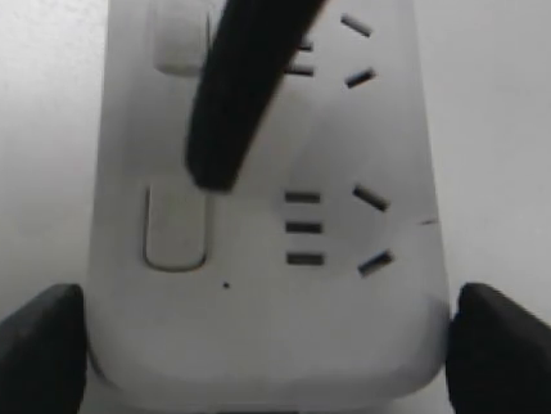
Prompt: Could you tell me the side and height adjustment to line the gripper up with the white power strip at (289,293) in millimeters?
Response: 2 mm to the right / 15 mm up

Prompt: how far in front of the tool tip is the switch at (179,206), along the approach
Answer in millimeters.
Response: about 6 mm

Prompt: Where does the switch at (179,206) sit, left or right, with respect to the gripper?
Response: left

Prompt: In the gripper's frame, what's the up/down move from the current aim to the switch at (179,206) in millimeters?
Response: 28 mm up

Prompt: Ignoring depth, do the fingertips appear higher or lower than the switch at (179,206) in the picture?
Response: lower

